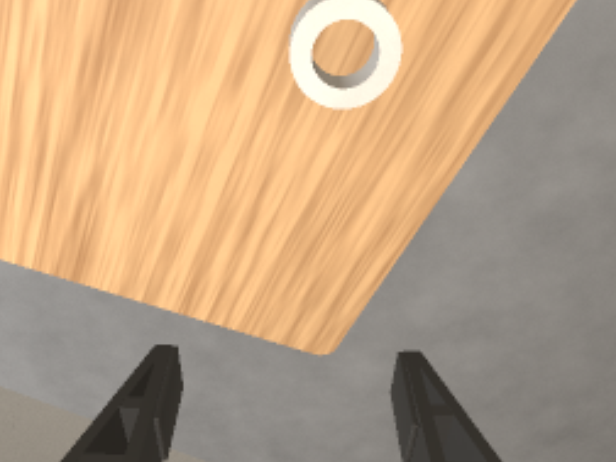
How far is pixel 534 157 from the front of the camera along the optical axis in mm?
320

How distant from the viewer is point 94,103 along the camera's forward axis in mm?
291

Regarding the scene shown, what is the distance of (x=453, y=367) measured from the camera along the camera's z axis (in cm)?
41.7

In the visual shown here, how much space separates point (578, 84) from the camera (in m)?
0.297

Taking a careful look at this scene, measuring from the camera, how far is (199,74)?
0.284 meters

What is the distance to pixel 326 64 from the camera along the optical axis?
28.4 cm

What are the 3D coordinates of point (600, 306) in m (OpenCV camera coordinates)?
(0.202, 0.053, 0.387)

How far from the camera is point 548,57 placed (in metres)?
0.288

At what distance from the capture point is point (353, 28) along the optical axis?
27.5cm

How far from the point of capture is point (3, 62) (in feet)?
0.908
